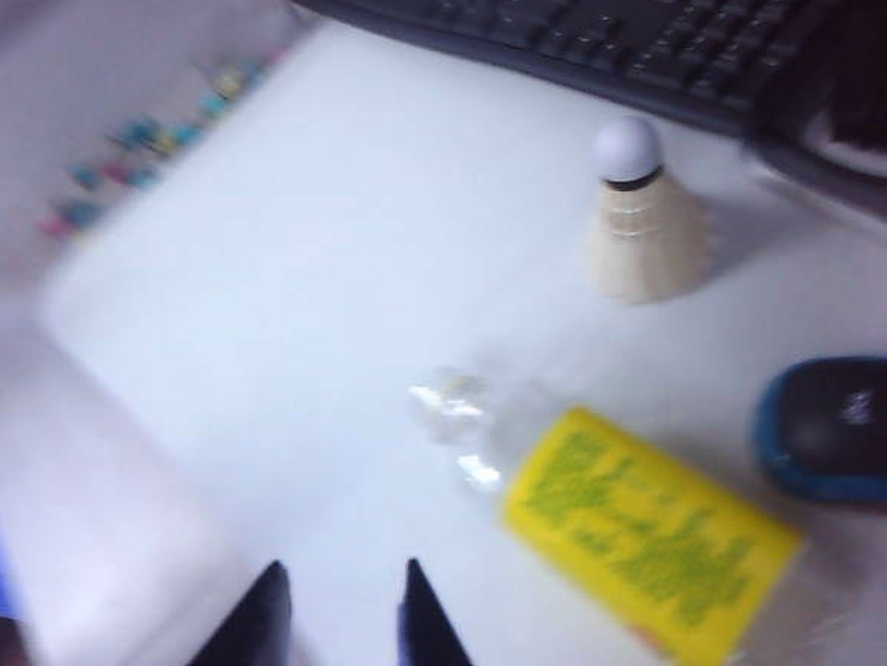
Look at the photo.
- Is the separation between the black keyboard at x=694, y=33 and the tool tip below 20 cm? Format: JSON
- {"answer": false}
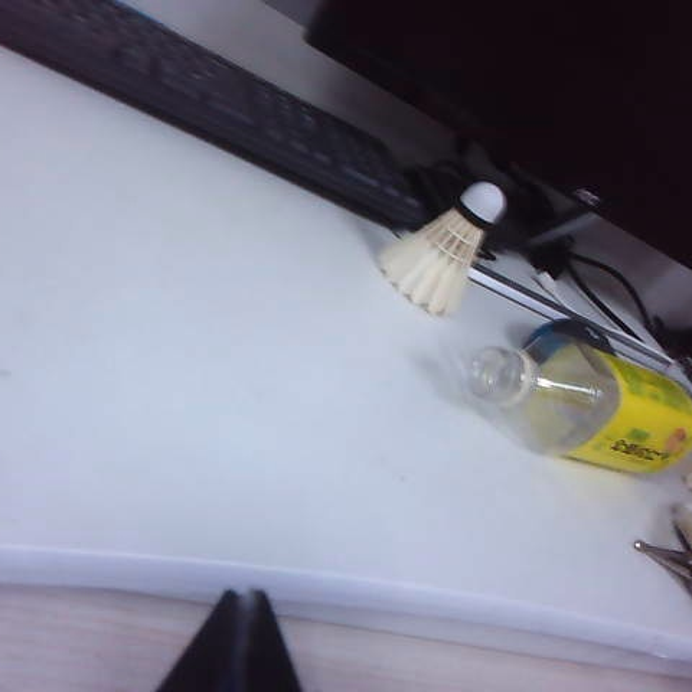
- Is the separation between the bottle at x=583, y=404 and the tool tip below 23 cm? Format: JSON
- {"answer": false}
